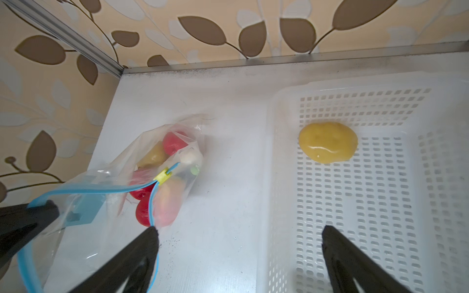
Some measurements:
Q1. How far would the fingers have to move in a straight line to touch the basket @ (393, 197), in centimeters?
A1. 30.7 cm

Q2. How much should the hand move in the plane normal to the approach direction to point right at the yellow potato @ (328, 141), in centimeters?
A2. 14.7 cm to the right and 3.2 cm down

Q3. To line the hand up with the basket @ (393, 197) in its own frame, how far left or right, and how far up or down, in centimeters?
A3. 25.2 cm to the right and 10.9 cm down

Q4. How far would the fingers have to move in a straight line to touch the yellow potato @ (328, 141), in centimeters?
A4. 23.4 cm

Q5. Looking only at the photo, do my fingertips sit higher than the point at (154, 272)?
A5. yes

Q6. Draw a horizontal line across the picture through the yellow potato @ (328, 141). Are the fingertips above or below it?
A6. below

